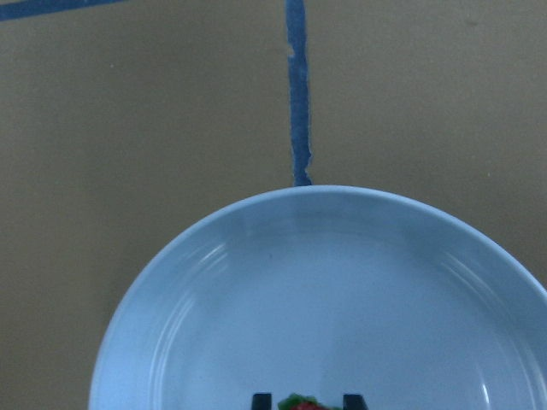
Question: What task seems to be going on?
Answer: The gripper seems to be placing or picking up a small red and green object at a light blue plate.

Question: Which would the camera see as farther away: the spot at pixel (479, 375) or the spot at pixel (68, 193)?
Answer: spot at pixel (68, 193)

Question: What's the distance from my viewpoint to the spot at pixel (210, 32)? Measure in inches. Number only.
Answer: 7.7

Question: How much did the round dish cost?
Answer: I can't tell its price from the photo.

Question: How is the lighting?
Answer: The lighting is rather dim, with soft reflections on the dish.

Question: The spot at pixel (71, 120) closer than the plate at (325, 282)?
Answer: No.

